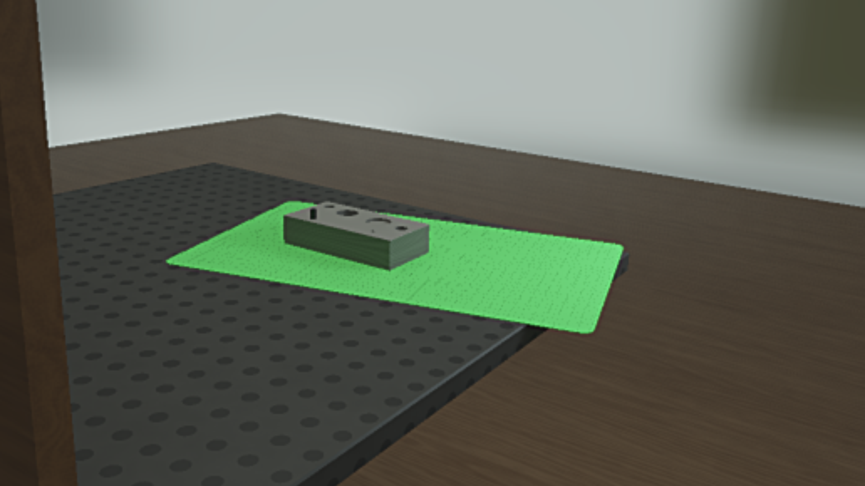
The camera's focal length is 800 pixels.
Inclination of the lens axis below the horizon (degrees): 18
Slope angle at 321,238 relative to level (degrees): 90
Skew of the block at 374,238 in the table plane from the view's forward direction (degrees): 58
